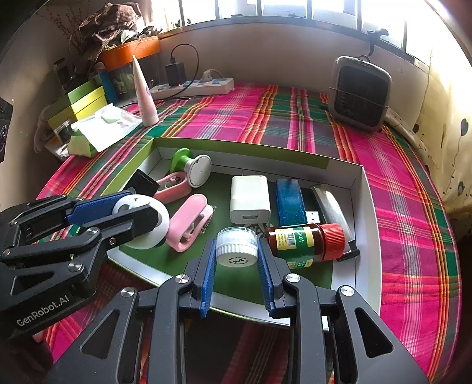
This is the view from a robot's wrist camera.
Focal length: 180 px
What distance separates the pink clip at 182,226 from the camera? The z-distance from the camera to the pink clip at 182,226 is 13.0 centimeters.
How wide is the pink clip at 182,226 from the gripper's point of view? The span of the pink clip at 182,226 from edge to edge is 2.4 centimeters.
